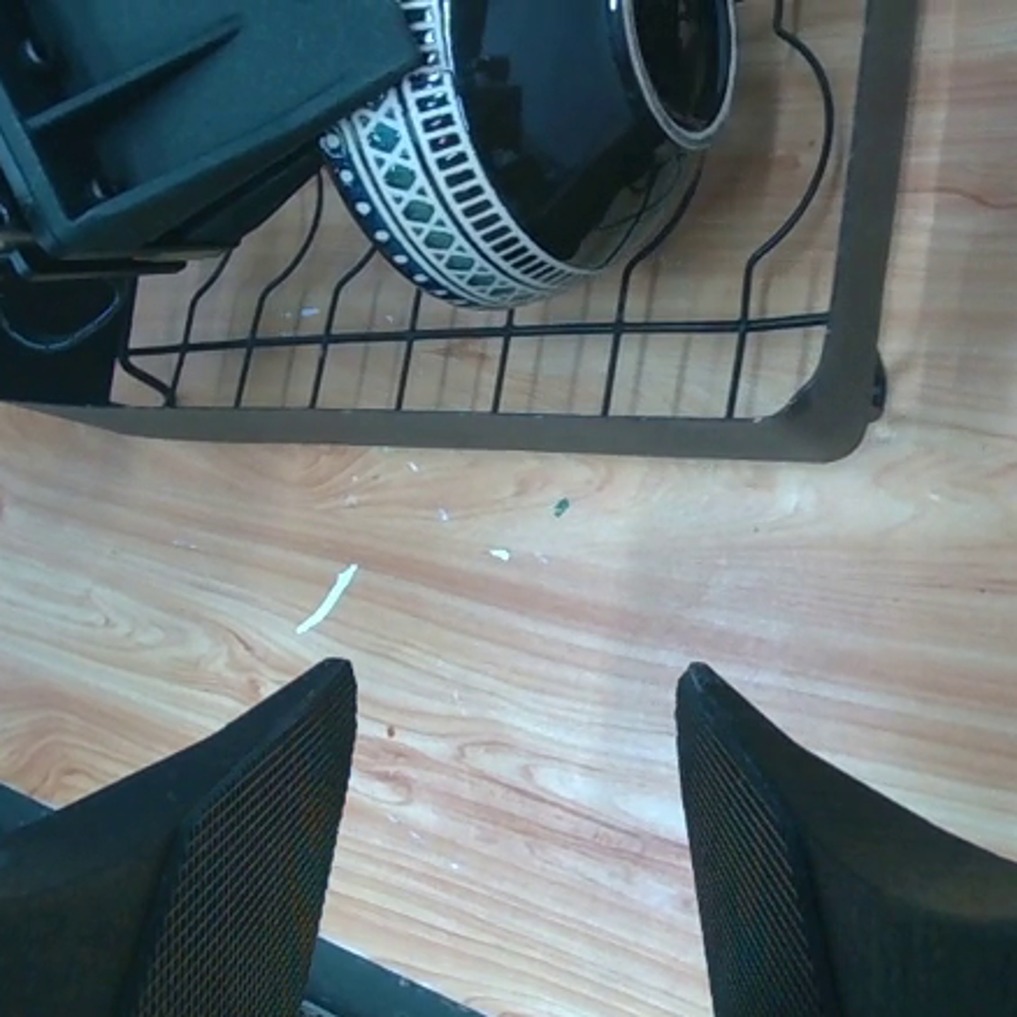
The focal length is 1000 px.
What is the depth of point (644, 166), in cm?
21.5
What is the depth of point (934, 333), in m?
0.256
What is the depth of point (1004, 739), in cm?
23.8
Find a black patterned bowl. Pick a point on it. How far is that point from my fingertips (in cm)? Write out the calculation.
Where the fingertips would meet: pixel (513, 683), depth ≈ 14.9 cm
Black patterned bowl: pixel (516, 163), depth ≈ 19.9 cm
Ahead = object depth - fingertip depth = 19.9 - 14.9 = 5.0 cm
Right of the fingertips ≈ -0.1 cm
Down from the fingertips ≈ -9.7 cm
Total distance = √(ahead² + right² + down²) = √(5.0² + (-0.1)² + (-9.7)²) = 10.9 cm
